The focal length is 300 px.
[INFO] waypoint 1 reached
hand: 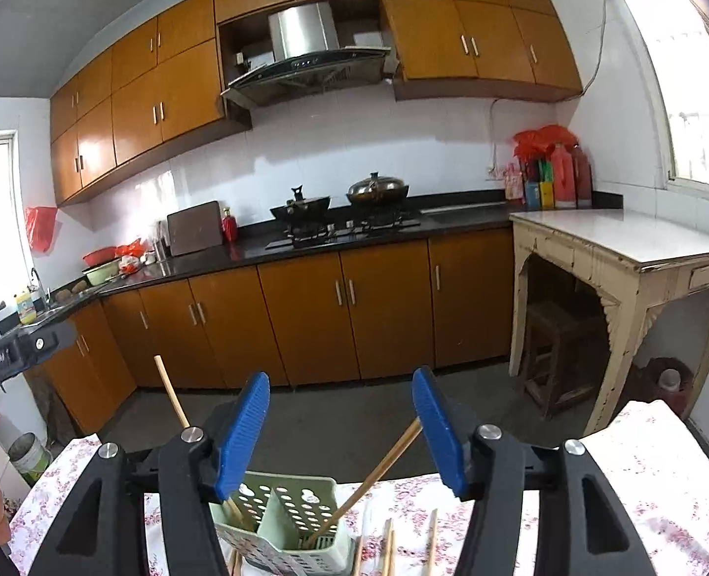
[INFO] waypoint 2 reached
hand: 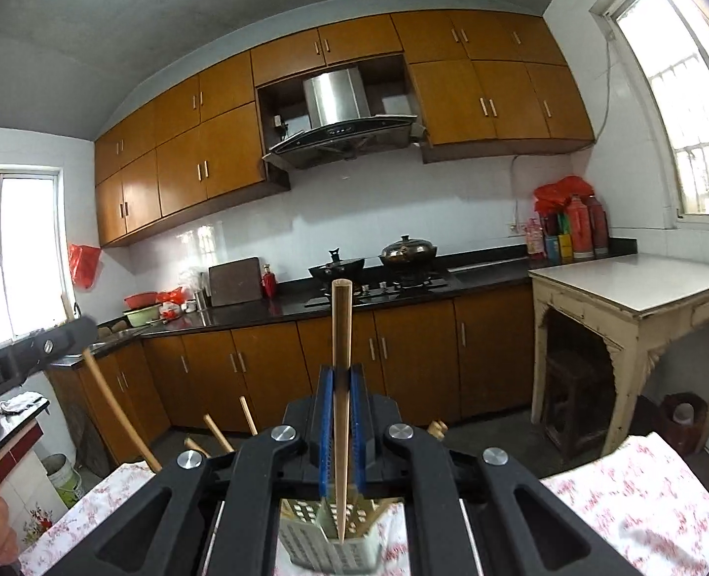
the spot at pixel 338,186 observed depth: 187 centimetres
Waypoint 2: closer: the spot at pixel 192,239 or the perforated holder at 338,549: the perforated holder at 338,549
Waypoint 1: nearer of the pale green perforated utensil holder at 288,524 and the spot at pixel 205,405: the pale green perforated utensil holder at 288,524
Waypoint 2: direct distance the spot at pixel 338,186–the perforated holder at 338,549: 187 centimetres
